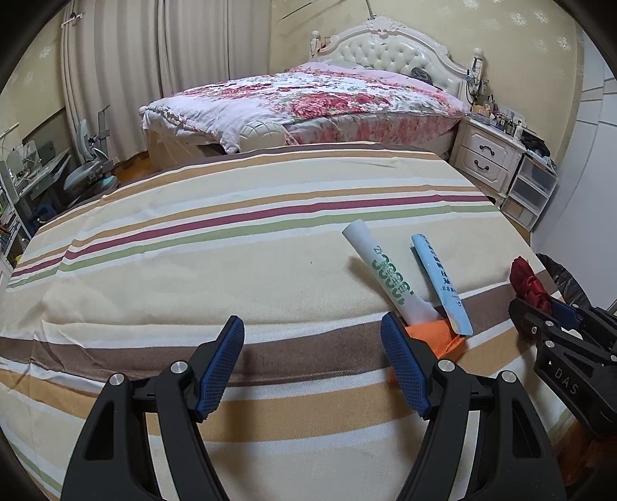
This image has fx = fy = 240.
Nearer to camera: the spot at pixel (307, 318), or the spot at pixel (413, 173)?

the spot at pixel (307, 318)

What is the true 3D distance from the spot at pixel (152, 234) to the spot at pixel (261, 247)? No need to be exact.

116 millimeters

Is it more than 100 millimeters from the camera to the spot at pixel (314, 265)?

yep

